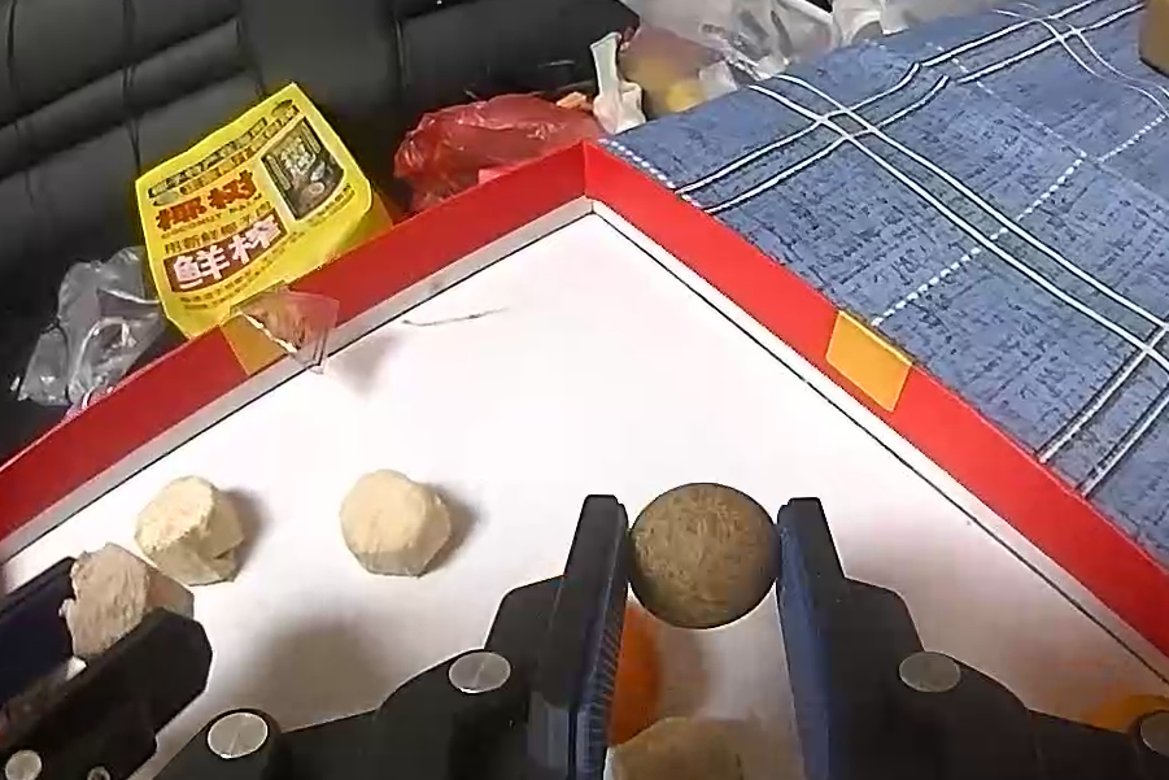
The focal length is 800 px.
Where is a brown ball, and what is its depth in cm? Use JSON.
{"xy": [703, 544], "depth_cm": 11.0}
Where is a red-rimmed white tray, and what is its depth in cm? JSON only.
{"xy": [559, 334], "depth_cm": 24.0}
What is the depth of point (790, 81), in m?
0.34
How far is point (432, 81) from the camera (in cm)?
93.3
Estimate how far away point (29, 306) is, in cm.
86.0
